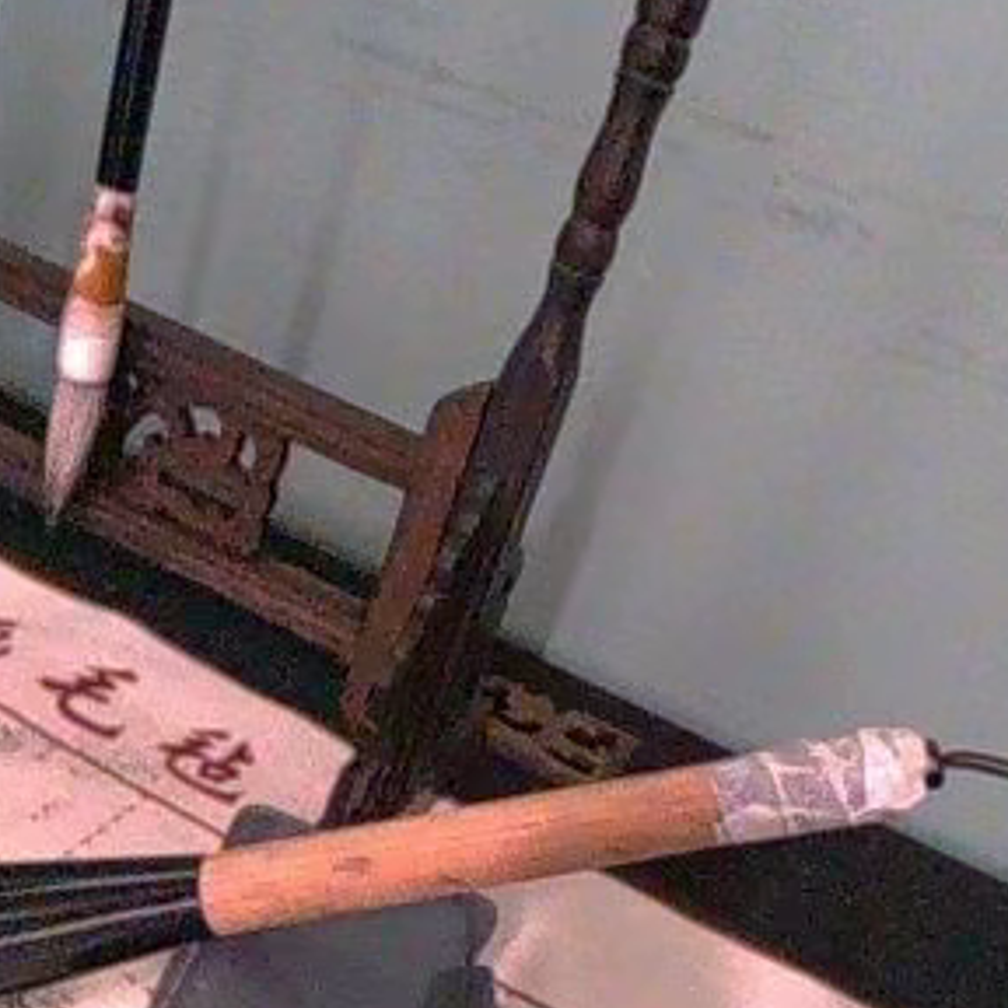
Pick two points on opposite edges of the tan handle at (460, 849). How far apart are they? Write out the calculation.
Real size ~ 11.5 cm
Endpoints: (200, 897), (934, 764)
Size in the image = sqrt((934 - 200)**2 + (897 - 764)**2) = 746 px
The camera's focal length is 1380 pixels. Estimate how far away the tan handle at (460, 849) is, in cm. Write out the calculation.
Distance = focal length * real size / size in the image = 1380 * 11.5 / 746 = 21.3 cm
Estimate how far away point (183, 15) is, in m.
0.426
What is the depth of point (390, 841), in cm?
21.4
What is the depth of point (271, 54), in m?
0.422
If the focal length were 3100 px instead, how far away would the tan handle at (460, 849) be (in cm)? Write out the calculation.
Distance = focal length * real size / size in the image = 3100 * 11.5 / 746 = 47.8 cm
